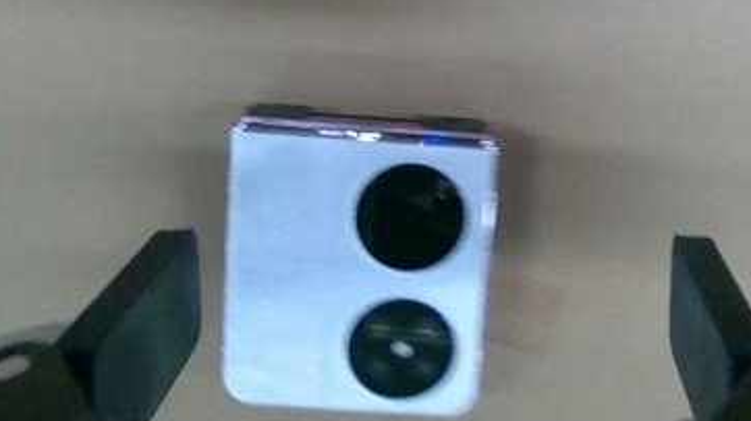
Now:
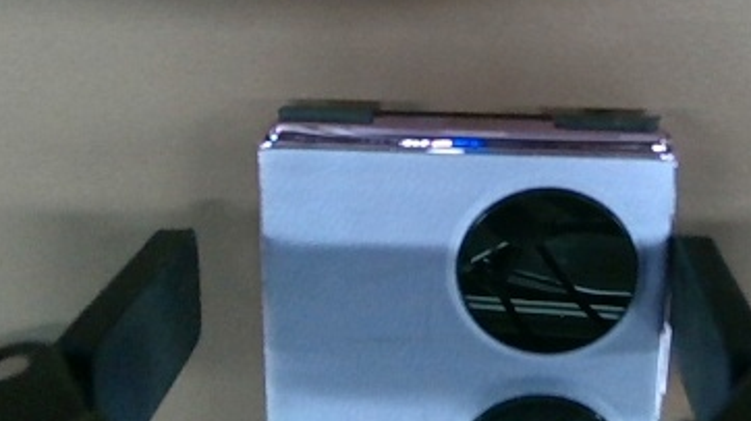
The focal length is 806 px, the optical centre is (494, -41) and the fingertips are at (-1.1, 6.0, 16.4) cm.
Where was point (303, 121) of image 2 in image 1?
[262, 115]
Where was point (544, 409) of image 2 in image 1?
[404, 308]
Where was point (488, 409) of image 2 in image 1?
[369, 307]
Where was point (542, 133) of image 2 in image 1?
[412, 130]
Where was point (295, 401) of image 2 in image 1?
[246, 299]
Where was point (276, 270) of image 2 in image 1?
[238, 212]
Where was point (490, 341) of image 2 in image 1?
[372, 261]
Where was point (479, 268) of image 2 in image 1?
[368, 214]
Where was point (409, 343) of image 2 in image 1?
[321, 262]
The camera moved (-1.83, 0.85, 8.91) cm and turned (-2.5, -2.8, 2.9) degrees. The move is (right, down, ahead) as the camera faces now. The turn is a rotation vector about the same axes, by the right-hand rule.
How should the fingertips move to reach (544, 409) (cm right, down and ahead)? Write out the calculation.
In image 1: (404, 308)
Lens distortion: small
Without the rotation = (404, 308) rotated by (2.5, 2.8, -2.9) degrees = (461, 269)
Disparity in y = 269 - 409 = -140 px
Pixels from centre = 269 - (-41) = 310 px
Depth = (focal length × move down - pixels from centre × move ahead) / disparity = (806 × 0.85 - 310 × 8.91) / (-140) = (685.1 - 2762.1) / (-140) = -2077 / (-140) = 14.8 cm
Right of the camera = (x - centre x) × depth / focal length = (544 - 494) × 14.8 / 806 = 0.9 cm
Down from the camera = (y - centre y) × depth / focal length = (409 - (-41)) × 14.8 / 806 = 8.3 cm
From the fingertips = (right, down, depth) - fingertips = (0.9, 8.3, 14.8) - (-1.1, 6.0, 16.4) = (2.0, 2.3, -1.6) cm
Between the fingers? no
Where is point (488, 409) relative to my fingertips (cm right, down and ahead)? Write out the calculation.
In image 1: (369, 307)
Lens distortion: small
Without the rotation = (369, 307) rotated by (2.5, 2.8, -2.9) degrees = (427, 269)
Disparity in y = 269 - 409 = -140 px
Pixels from centre = 269 - (-41) = 310 px
Depth = (focal length × move down - pixels from centre × move ahead) / disparity = (806 × 0.85 - 310 × 8.91) / (-140) = (685.1 - 2762.1) / (-140) = -2077 / (-140) = 14.8 cm
Right of the camera = (x - centre x) × depth / focal length = (488 - 494) × 14.8 / 806 = -0.1 cm
Down from the camera = (y - centre y) × depth / focal length = (409 - (-41)) × 14.8 / 806 = 8.3 cm
From the fingertips = (right, down, depth) - fingertips = (-0.1, 8.3, 14.8) - (-1.1, 6.0, 16.4) = (1.0, 2.3, -1.6) cm
Between the fingers? no
